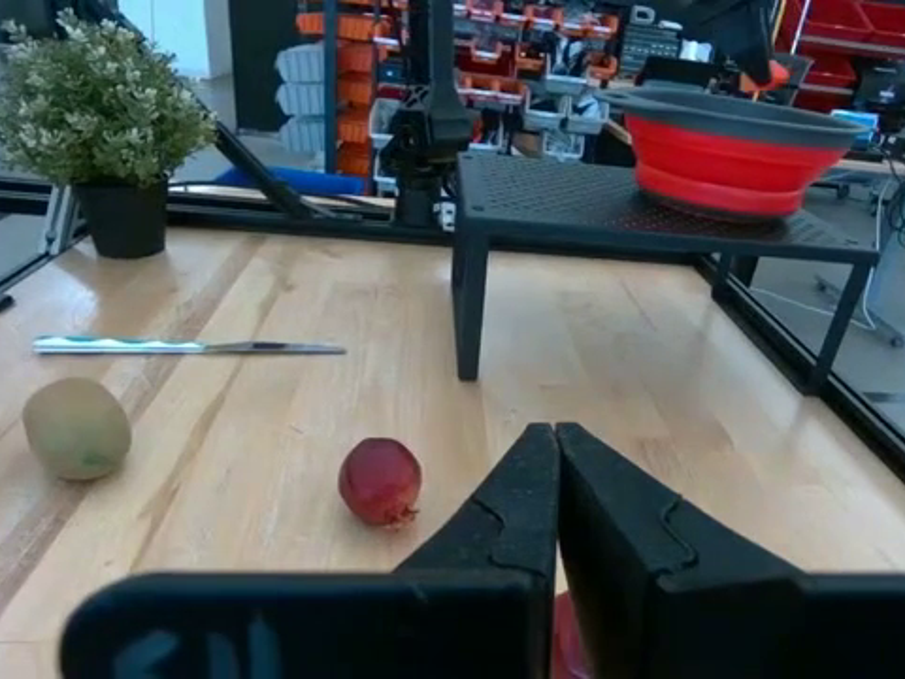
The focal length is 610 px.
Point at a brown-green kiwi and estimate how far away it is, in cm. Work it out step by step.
Pixel: (76, 421)
Opposite edges: (61, 379), (94, 478)
Size in pixels = sqrt((94 - 61)**2 + (478 - 379)**2) = 104 px
Actual size ~ 6.1 cm
Distance = focal length * actual size / size in pixels = 610 * 6.1 / 104 = 35.8 cm
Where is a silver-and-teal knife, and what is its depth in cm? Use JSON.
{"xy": [49, 342], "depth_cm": 45.8}
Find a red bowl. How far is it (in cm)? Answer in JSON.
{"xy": [734, 153], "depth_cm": 44.0}
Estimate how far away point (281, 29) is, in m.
3.674
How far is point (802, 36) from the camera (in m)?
3.979
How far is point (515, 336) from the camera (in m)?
0.572
